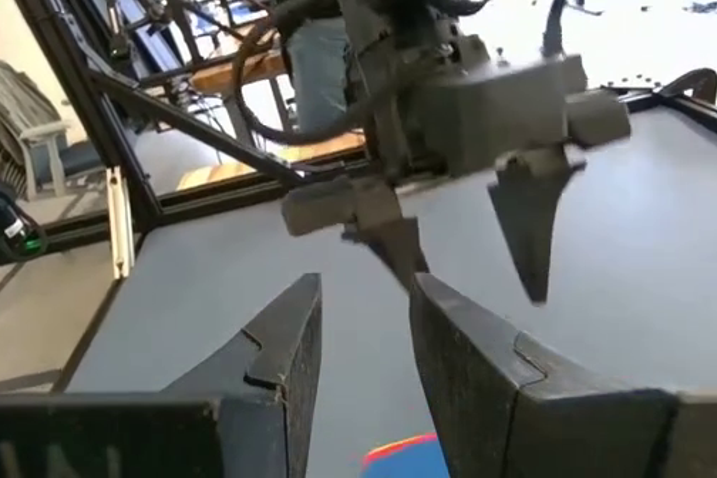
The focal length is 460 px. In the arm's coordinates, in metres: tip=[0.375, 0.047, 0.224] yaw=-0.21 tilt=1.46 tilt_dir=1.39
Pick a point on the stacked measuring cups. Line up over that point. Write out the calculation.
Stacked measuring cups: pixel (400, 457)
Spot straight below the gripper: below the picture
Gap right in the picture ~ -0.021 m
Gap up in the picture ~ 0.116 m
Picture right, in the arm's axes = (cos(yaw), sin(yaw)) = (cos(-0.21), sin(-0.21)) = (0.978, -0.208)
Picture up, in the arm's axes = (-sin(yaw), cos(yaw)) = (0.208, 0.978)
Move = gap right * picture right + gap up * picture up = -0.021 * (0.978, -0.208) + 0.116 * (0.208, 0.978) = (0.004, 0.118) m
Target = tip + move = (0.375, 0.047) + (0.004, 0.118) = (0.379, 0.165) m
Length of the move = sqrt(0.004**2 + 0.118**2) = 0.118 m
Already lined up (within 0.02 m)? 0.118 >= 0.02, so no
